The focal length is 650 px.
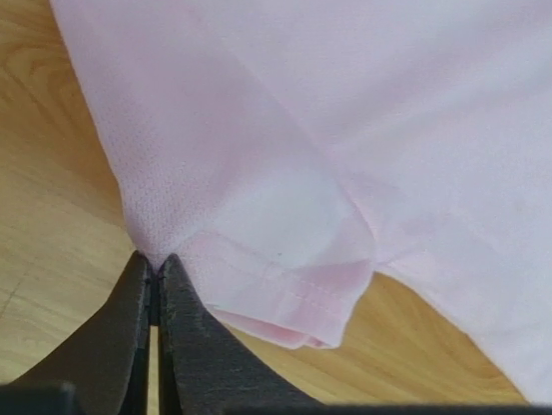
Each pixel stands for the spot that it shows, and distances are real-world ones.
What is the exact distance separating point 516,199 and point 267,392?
26.0 cm

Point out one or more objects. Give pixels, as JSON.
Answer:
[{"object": "cloth", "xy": [180, 208]}]

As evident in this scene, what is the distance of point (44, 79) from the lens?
0.694ft

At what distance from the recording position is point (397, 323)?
1.022 feet

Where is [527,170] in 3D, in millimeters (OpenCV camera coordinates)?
(111, -17, 317)

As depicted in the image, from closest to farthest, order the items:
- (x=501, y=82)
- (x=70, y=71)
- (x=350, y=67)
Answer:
(x=70, y=71) < (x=350, y=67) < (x=501, y=82)

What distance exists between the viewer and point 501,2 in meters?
0.29

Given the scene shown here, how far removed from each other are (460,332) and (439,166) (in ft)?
0.29

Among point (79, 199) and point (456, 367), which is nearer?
point (79, 199)

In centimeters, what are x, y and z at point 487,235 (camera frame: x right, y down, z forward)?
(9.4, 1.2, 31.6)

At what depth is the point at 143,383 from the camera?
7.6 cm

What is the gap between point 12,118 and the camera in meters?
0.21

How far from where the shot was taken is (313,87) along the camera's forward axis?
257 mm

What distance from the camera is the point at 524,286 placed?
33.5cm

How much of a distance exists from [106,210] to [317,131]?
8.8cm

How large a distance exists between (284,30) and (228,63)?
0.03 meters

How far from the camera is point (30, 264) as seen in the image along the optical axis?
22.4 cm

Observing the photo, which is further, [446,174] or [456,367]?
[456,367]
